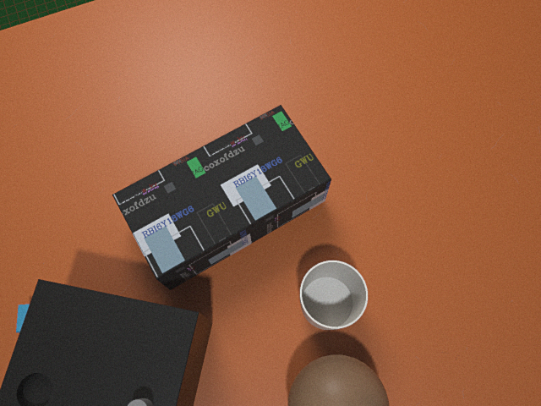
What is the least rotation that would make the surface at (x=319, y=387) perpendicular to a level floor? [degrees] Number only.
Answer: 54
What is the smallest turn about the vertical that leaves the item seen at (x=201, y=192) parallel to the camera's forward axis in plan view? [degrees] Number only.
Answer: 60
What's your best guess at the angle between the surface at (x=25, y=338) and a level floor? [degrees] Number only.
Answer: 0
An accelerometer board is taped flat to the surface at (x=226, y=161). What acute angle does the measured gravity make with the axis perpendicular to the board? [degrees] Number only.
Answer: 0
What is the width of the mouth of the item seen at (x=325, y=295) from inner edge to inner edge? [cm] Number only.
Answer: 4
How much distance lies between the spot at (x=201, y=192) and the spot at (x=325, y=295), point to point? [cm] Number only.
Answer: 12
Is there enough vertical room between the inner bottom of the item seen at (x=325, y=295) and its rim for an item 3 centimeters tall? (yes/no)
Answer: yes
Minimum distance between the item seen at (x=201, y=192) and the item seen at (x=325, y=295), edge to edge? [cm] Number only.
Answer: 5
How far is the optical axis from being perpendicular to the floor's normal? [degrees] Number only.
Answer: 71
